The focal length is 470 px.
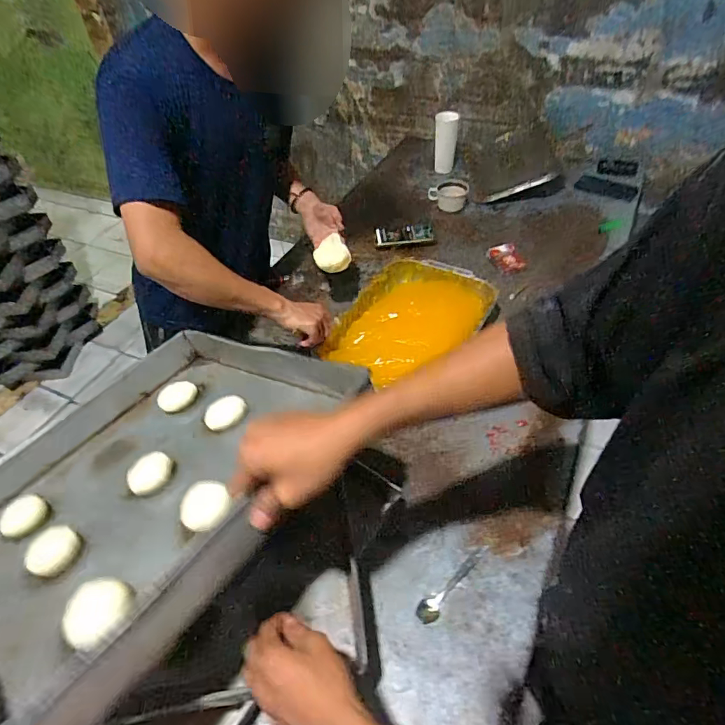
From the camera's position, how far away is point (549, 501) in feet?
2.46

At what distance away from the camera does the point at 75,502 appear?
2.061ft

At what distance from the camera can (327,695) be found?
15.85 inches

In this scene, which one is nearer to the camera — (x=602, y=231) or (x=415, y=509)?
(x=415, y=509)

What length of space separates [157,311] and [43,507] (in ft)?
2.07

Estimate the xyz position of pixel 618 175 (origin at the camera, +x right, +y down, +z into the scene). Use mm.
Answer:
(815, -596, 1487)

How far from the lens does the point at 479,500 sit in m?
0.76

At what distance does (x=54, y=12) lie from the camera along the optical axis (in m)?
2.10

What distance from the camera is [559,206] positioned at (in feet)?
4.38

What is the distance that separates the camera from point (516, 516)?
0.74 meters

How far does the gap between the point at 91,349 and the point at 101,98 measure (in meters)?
1.67

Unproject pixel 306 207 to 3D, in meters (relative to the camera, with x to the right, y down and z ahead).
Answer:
(-0.125, -0.345, 1.038)

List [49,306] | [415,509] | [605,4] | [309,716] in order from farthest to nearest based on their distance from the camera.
[49,306]
[605,4]
[415,509]
[309,716]

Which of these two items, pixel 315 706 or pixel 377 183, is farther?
pixel 377 183

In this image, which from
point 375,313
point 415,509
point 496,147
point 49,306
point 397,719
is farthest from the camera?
point 49,306

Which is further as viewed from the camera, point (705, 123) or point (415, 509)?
point (705, 123)

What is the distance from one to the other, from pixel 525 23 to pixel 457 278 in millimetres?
916

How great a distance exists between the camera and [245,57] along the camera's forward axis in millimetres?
1241

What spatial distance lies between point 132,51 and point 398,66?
112.1 centimetres

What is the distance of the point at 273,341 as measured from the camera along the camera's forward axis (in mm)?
1037

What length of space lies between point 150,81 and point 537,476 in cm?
93.9

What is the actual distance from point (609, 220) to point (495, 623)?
1146 mm

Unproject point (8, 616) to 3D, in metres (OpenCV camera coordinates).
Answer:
(-0.380, 0.272, 0.501)
